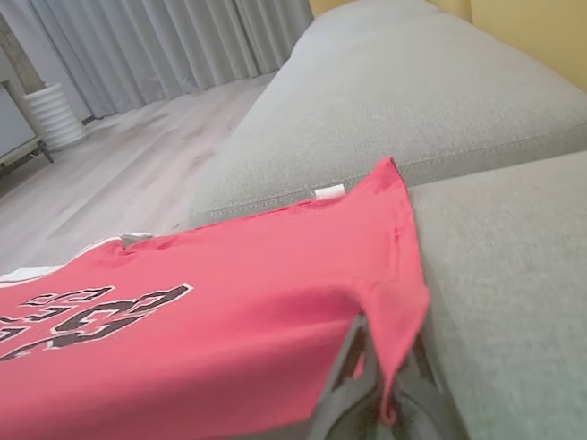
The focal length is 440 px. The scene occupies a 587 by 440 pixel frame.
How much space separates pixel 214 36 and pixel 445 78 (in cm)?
334.8

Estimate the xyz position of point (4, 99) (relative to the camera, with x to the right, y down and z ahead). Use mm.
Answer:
(-1559, -641, 2834)

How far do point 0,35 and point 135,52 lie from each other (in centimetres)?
89.8

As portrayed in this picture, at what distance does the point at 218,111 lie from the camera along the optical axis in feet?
9.67

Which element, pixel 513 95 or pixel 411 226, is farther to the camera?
pixel 513 95

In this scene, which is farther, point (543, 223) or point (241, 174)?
point (241, 174)

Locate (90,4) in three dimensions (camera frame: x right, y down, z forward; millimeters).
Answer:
(-1438, -1548, 3744)

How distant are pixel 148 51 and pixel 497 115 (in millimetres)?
3753

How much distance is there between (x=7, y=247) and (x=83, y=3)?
8.396 feet

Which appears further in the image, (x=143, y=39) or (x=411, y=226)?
(x=143, y=39)

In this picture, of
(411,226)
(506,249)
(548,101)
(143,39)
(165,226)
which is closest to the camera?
(506,249)

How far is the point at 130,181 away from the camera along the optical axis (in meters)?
2.13

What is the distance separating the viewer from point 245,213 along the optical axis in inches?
21.58

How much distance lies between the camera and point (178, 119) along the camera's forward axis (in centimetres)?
310.5

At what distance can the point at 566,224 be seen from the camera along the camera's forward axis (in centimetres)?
23.4

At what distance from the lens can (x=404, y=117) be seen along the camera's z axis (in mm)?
561

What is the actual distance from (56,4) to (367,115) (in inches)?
154.21

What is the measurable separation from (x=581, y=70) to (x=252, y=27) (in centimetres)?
332.6

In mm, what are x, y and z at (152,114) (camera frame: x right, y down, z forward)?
(-970, -725, 3502)

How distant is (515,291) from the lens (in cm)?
19.7

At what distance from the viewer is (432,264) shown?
23.7 centimetres

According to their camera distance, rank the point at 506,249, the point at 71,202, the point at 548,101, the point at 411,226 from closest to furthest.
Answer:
1. the point at 506,249
2. the point at 411,226
3. the point at 548,101
4. the point at 71,202

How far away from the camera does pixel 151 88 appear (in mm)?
3967
